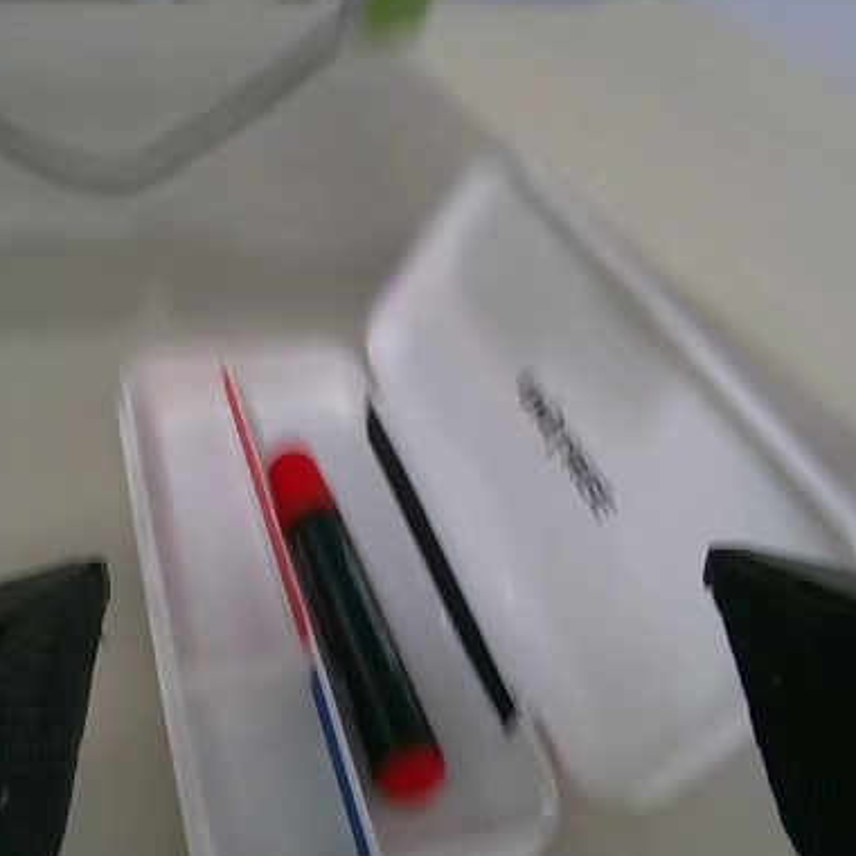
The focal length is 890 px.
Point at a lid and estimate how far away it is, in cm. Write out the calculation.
Pixel: (582, 442)
Endpoints: (459, 583), (723, 357)
Apparent span = sqrt((723 - 459)**2 + (583 - 357)**2) = 348 px
Actual span ~ 9.3 cm
Depth = focal length * actual span / apparent span = 890 * 9.3 / 348 = 23.8 cm
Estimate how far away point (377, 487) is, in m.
0.29
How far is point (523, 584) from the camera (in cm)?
23.9
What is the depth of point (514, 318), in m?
0.27
